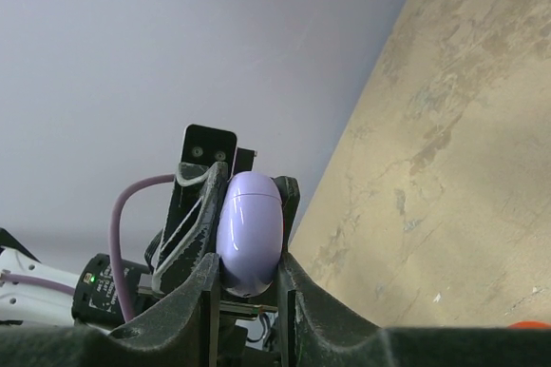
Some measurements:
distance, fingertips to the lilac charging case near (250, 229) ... 0.025 meters.
